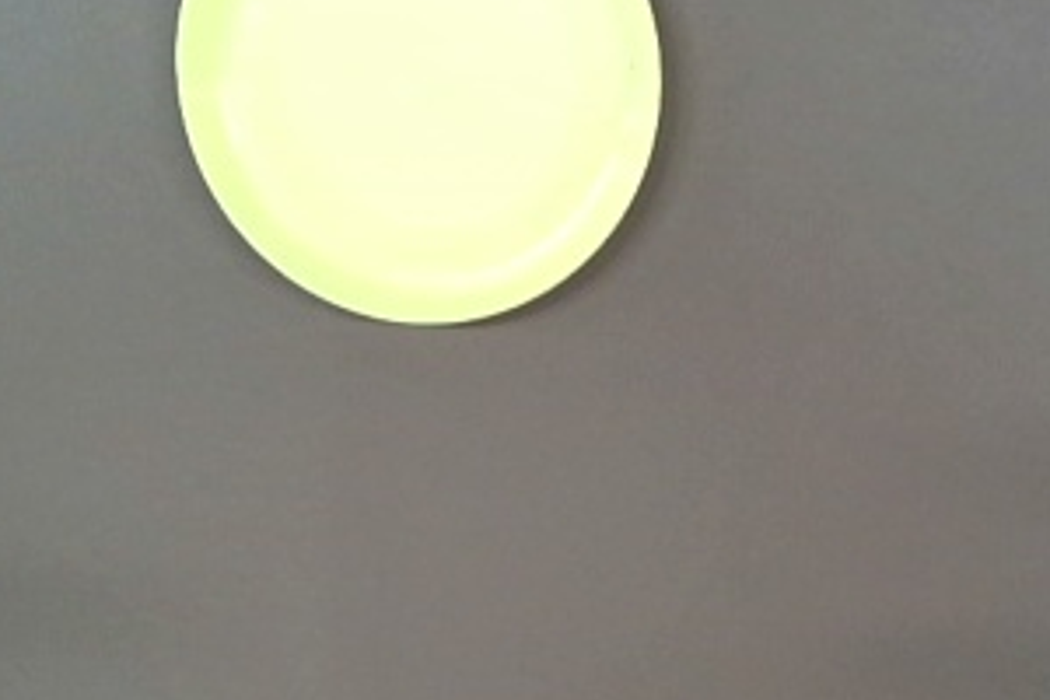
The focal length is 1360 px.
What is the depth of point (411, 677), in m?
0.61
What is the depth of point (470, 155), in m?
0.54
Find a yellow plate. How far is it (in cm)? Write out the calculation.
Pixel: (418, 19)
Edge pixels: (180, 70), (659, 70)
Size in pixels = 659 - 180 = 479 px
True size ≈ 18.4 cm
Depth = focal length × true size / size in pixels = 1360 × 18.4 / 479 = 52.2 cm
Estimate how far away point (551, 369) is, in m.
0.57
